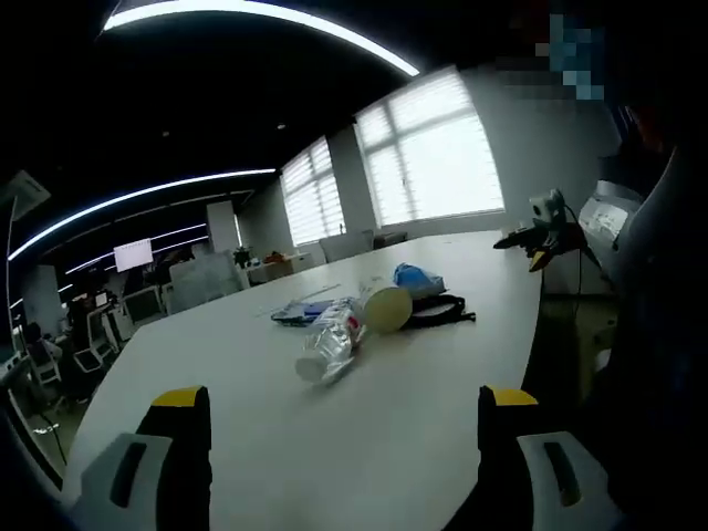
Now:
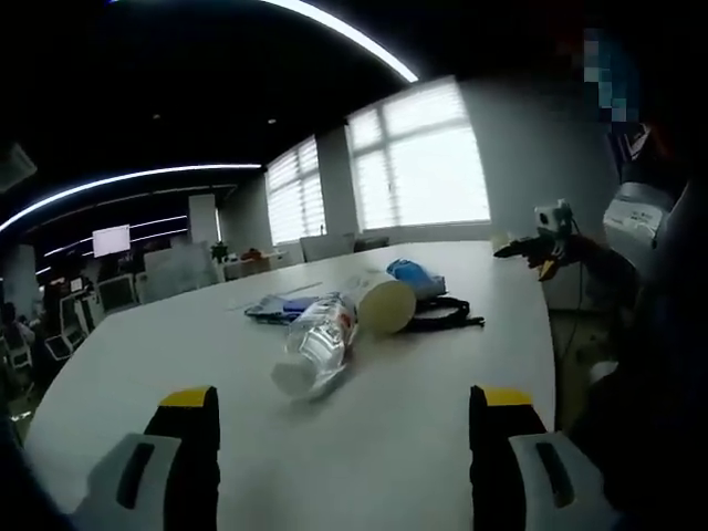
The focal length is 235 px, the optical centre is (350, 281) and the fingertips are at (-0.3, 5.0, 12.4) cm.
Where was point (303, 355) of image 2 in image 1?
[317, 351]
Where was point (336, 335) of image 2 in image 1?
[344, 334]
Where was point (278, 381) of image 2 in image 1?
[299, 372]
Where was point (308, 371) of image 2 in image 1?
[321, 363]
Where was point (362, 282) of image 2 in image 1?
[367, 288]
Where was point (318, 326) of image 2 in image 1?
[329, 328]
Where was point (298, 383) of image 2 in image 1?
[314, 373]
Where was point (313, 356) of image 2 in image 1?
[326, 352]
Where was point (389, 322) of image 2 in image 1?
[390, 322]
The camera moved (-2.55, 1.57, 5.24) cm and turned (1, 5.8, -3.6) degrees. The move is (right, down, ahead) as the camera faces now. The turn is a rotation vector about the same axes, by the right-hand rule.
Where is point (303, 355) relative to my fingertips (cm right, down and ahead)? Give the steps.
Same point in image 1: (317, 351)
Lens distortion: small
Corrected for the turn = (317, 351) rotated by (-1, -5.8, 3.6) degrees = (287, 354)
Disparity in x = 287 - 303 = -16 px
Pixels from centre = 287 - 350 = -63 px
Depth = (focal length × move right - pixels from centre × move ahead) / disparity = (235 × (-2.55) - (-63) × 5.24) / (-16) = (-599.25 - (-330.12)) / (-16) = -269.13 / (-16) = 16.8 cm
Right of the camera ≈ -3.5 cm
Down from the camera ≈ 5.6 cm
Offset = (right, down, depth) - fingertips = (-3.5, 5.6, 16.8) - (-0.3, 5.0, 12.4) = (-3.2, 0.6, 4.4) cm
Between the fingers? no
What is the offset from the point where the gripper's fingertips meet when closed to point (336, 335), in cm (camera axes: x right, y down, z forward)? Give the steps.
Same point in image 1: (344, 334)
Lens distortion: small
Corrected for the turn = (344, 334) rotated by (-1, -5.8, 3.6) degrees = (316, 338)
Disparity in x = 316 - 336 = -20 px
Pixels from centre = 316 - 350 = -34 px
Depth = (focal length × move right - pixels from centre × move ahead) / disparity = (235 × (-2.55) - (-34) × 5.24) / (-20) = (-599.25 - (-178.16)) / (-20) = -421.09 / (-20) = 21.1 cm
Right of the camera ≈ -1.2 cm
Down from the camera ≈ 5.0 cm
Offset = (right, down, depth) - fingertips = (-1.2, 5.0, 21.1) - (-0.3, 5.0, 12.4) = (-0.9, 0.0, 8.7) cm
Between the fingers? no
